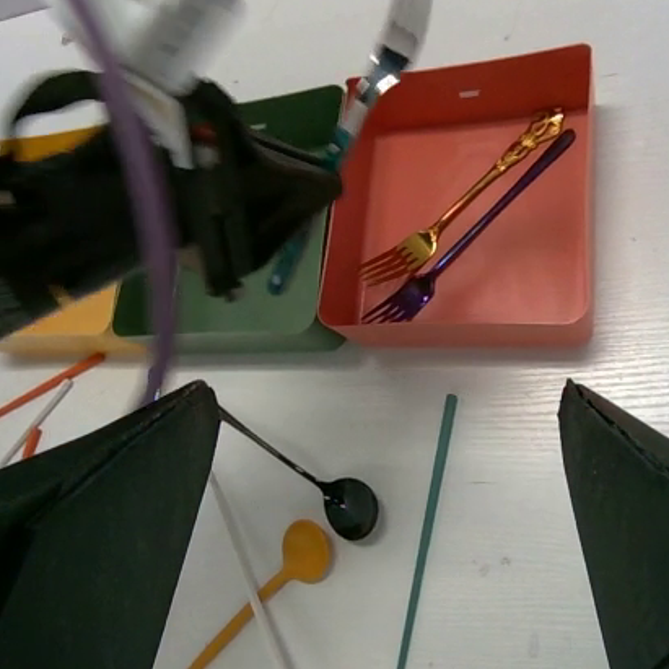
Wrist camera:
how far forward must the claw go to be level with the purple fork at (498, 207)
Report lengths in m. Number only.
0.293
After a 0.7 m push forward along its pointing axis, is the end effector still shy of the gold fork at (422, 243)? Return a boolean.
false
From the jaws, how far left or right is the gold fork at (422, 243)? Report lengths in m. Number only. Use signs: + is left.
-0.011
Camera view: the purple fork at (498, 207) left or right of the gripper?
right
